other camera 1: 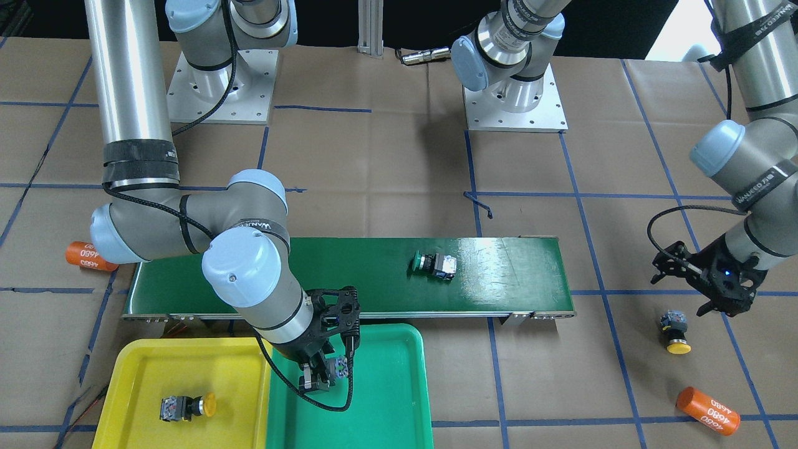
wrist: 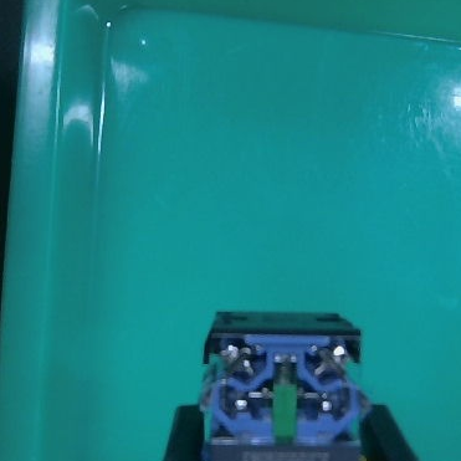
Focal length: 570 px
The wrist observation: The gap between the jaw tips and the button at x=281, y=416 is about 3.2cm.
